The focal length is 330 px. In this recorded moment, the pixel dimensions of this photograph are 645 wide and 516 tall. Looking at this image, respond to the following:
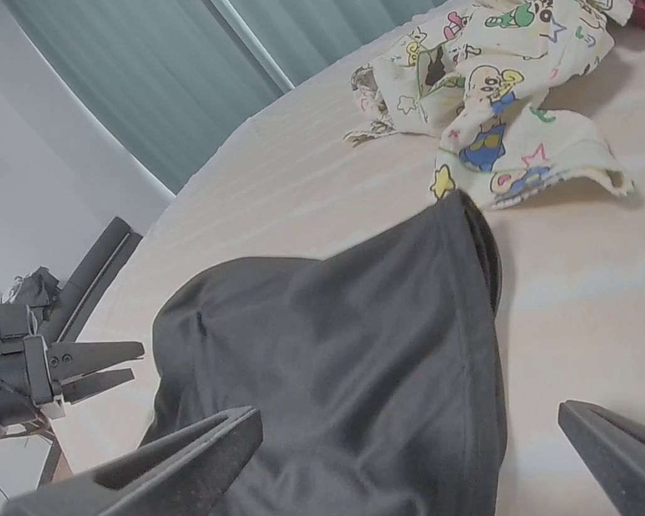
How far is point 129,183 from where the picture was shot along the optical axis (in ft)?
7.989

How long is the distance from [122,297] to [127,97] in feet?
6.425

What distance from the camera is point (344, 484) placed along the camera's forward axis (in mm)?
133

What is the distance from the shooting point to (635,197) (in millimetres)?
119

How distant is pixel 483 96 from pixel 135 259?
1135 millimetres

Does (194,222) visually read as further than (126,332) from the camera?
Yes

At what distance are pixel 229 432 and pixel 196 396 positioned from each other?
0.193 m

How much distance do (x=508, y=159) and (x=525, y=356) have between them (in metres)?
0.138

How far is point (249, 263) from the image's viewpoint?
11.93 inches

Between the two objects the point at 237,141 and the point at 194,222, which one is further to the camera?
the point at 237,141

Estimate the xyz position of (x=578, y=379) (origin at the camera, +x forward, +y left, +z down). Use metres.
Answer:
(0.099, -0.100, 0.051)

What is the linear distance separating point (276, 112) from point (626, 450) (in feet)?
4.089

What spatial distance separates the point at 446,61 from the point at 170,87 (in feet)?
7.132

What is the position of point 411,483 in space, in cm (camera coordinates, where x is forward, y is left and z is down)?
(11.7, -3.3, 9.5)

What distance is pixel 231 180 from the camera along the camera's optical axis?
0.786m

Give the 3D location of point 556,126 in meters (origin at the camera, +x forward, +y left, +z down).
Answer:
(0.161, -0.144, -0.085)

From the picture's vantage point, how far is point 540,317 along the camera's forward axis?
12.7 cm

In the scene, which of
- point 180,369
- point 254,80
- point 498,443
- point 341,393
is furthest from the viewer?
point 254,80

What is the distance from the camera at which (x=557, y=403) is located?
10.1 cm

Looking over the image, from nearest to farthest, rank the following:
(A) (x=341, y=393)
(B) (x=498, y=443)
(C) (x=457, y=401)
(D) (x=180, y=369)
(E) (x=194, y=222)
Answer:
(B) (x=498, y=443) < (C) (x=457, y=401) < (A) (x=341, y=393) < (D) (x=180, y=369) < (E) (x=194, y=222)

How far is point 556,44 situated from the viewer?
0.158 m

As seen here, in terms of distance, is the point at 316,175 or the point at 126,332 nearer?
the point at 316,175

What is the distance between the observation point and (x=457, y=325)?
142mm
